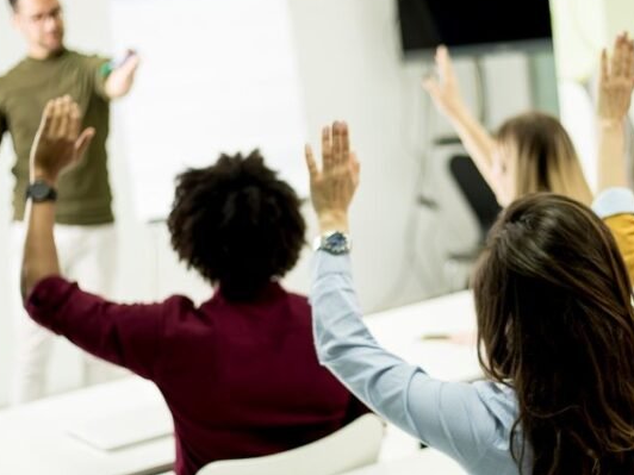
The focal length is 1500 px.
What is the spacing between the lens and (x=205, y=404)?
9.85 feet

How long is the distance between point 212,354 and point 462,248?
5.01 m

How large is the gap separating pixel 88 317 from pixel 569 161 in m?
1.49

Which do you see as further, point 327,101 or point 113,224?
point 327,101

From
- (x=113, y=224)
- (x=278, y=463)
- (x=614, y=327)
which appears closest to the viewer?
(x=614, y=327)

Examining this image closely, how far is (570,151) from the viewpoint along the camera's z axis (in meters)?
3.90

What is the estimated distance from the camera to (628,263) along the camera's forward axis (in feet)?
9.08

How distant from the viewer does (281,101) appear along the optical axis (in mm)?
7109

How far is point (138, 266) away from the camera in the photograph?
6.87 metres

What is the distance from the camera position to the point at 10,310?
6.56m

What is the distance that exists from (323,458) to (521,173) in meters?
1.19

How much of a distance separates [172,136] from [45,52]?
104cm

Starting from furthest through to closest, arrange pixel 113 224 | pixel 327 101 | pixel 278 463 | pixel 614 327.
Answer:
pixel 327 101
pixel 113 224
pixel 278 463
pixel 614 327

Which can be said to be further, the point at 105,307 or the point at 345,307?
the point at 105,307

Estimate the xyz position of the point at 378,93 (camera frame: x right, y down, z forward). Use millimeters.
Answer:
(305, -716, 7479)

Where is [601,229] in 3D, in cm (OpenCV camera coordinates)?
(40, -1, 210)

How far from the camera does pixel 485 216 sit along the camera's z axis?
6.85 m

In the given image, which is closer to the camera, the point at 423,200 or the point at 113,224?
the point at 113,224

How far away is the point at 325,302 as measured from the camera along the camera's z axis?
234 centimetres

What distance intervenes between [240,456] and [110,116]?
3.41 metres

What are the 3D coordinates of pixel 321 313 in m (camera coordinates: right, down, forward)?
(0.01, 0.12, 2.33)

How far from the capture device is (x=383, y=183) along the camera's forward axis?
24.9 ft

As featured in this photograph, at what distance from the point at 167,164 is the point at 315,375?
3.91 metres
